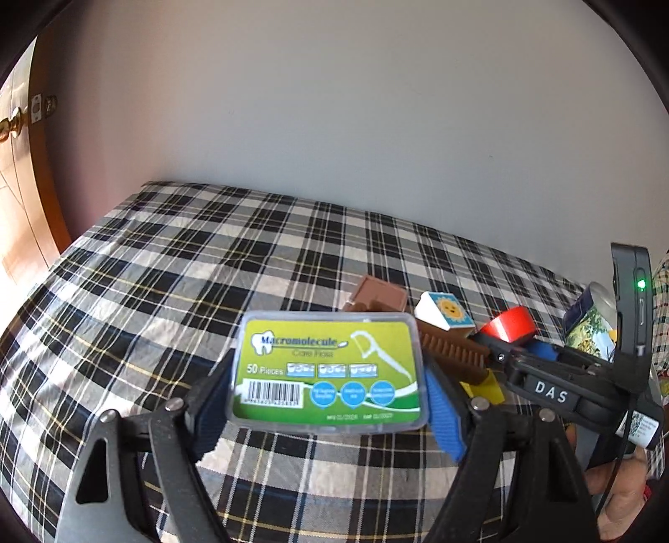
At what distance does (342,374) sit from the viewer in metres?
0.088

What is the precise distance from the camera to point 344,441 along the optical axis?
0.126 meters

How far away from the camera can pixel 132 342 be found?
140 millimetres

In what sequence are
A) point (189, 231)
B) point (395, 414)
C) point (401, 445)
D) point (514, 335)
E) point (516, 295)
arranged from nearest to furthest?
point (395, 414)
point (401, 445)
point (514, 335)
point (189, 231)
point (516, 295)

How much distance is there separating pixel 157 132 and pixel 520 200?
57.3 cm

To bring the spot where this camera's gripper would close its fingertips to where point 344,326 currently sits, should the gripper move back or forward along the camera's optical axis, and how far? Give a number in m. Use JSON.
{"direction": "back", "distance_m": 0.030}

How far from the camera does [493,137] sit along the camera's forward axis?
0.799 ft

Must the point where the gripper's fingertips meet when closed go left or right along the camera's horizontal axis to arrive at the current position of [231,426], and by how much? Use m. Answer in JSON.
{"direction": "left", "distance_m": 0.053}

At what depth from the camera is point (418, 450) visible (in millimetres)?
125

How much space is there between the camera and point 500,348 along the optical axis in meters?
0.145

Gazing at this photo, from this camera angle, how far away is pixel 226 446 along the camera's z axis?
4.37 inches

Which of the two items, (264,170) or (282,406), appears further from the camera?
(264,170)

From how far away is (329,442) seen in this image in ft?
0.408

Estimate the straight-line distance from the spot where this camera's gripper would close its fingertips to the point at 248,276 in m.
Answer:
0.112

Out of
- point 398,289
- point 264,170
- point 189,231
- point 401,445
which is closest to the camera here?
point 401,445

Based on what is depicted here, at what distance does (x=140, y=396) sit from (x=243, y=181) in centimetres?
30.8

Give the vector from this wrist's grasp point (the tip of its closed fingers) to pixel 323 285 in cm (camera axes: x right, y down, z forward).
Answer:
(-0.3, -3.5, 8.7)

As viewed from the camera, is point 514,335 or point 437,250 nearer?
point 514,335

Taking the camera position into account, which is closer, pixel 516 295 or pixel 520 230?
pixel 516 295

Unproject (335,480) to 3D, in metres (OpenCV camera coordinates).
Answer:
(0.005, 0.104, 0.107)

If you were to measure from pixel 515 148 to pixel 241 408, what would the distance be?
16.12 inches

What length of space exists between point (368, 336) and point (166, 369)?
0.129m

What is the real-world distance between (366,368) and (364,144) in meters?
0.290

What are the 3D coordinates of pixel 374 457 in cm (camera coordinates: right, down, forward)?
(2.7, 9.8, 12.0)

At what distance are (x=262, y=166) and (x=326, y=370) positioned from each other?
313 millimetres

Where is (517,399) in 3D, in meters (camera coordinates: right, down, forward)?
(0.161, 0.096, 0.155)

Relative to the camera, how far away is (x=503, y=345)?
0.145 metres
